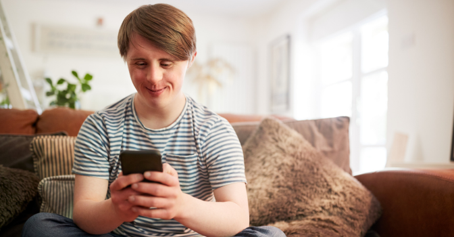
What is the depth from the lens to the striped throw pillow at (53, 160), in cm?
118.8
